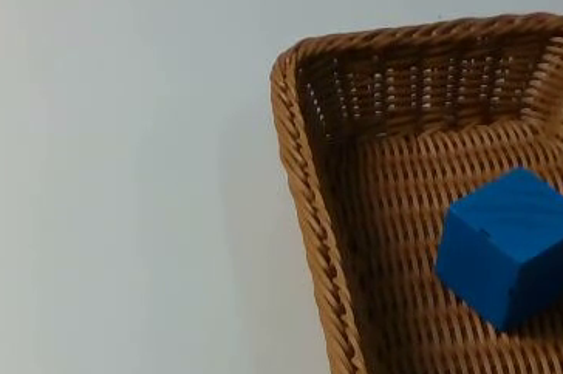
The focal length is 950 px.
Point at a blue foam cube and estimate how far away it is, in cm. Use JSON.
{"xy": [512, 243], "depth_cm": 45.2}
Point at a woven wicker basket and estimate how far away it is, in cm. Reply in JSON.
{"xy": [396, 119], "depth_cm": 59.1}
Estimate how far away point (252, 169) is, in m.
0.597
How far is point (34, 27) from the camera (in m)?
0.725
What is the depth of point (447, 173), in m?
0.567
